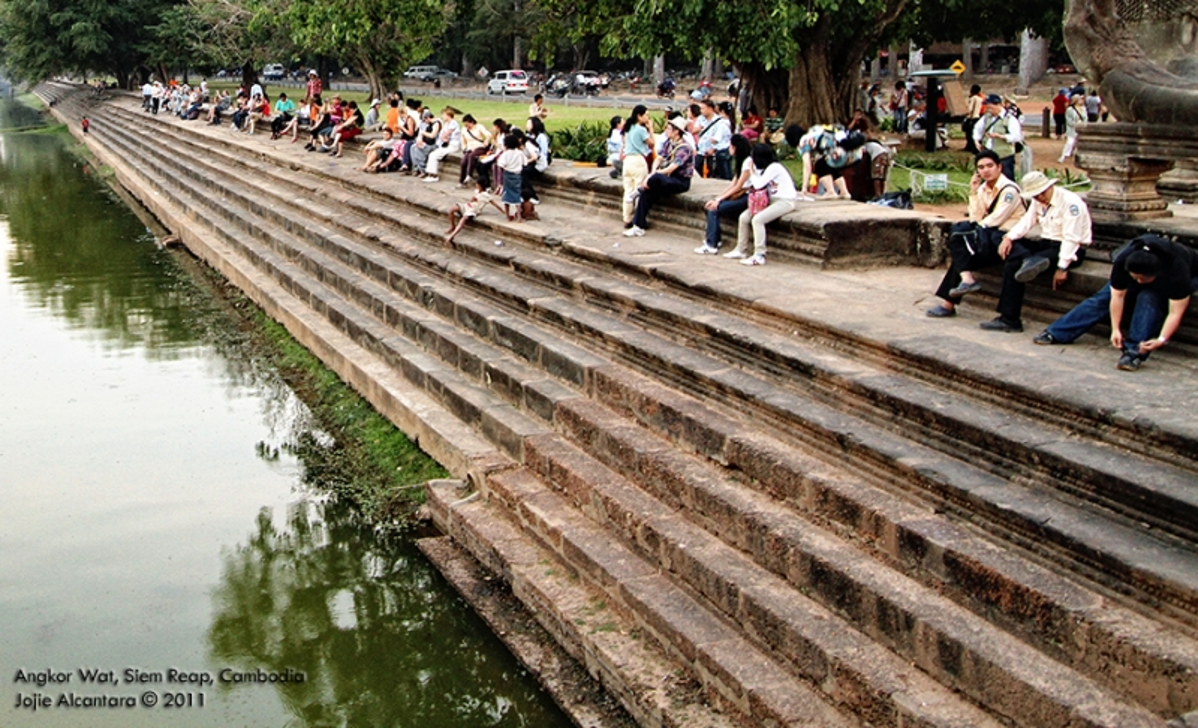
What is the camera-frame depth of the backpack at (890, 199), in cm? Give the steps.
Edges: (871, 200), (912, 200)
True size across the line of sight ~ 34.0 cm
Apparent size = 912 - 871 = 41 px
Focal length ~ 1240 px
Depth = focal length * true size / apparent size = 1240 * 34.0 / 41 = 1028.3 cm
